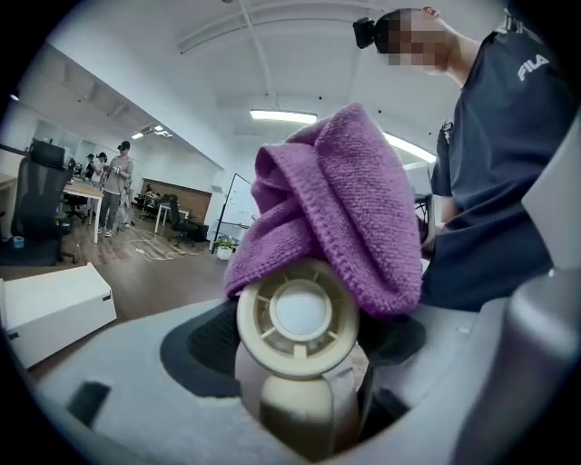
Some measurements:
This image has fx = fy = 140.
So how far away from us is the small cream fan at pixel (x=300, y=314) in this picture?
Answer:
From the viewpoint of this photo, the small cream fan at pixel (x=300, y=314) is 0.06 meters away.
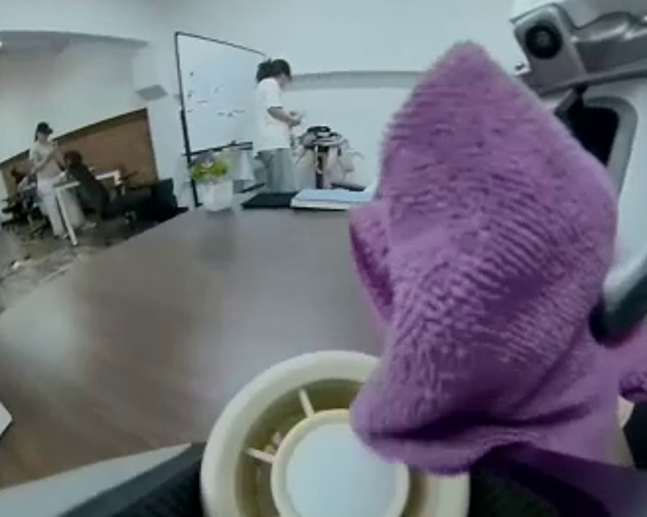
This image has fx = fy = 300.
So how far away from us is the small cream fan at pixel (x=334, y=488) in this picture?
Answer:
From the viewpoint of this photo, the small cream fan at pixel (x=334, y=488) is 0.07 meters away.
